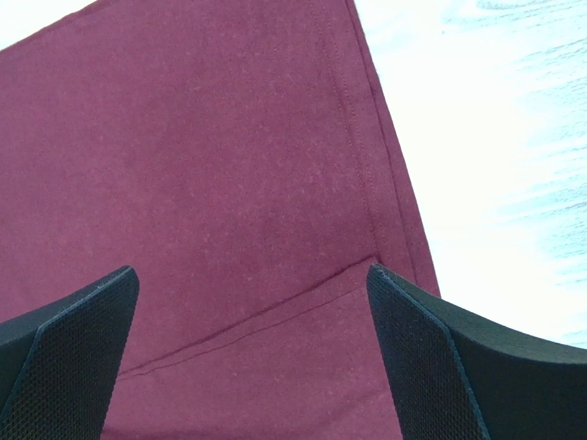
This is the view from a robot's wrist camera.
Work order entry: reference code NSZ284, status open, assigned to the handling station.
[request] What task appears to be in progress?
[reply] Handling or folding fabric
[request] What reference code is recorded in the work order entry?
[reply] The recorded reference code is NSZ284.
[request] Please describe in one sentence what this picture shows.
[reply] Two dark gripper fingers are positioned over a maroon cloth with stitched edges, which lies on a pale, whitish surface.
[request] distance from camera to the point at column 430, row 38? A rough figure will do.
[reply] 243 millimetres
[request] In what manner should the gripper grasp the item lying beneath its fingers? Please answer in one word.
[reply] Gently
